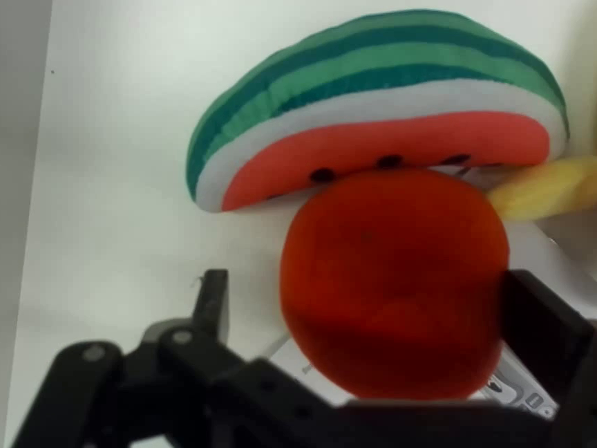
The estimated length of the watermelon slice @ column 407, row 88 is 0.118 m.
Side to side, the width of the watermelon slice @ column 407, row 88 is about 0.047 m.
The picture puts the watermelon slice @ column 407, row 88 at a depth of 0.149 m.
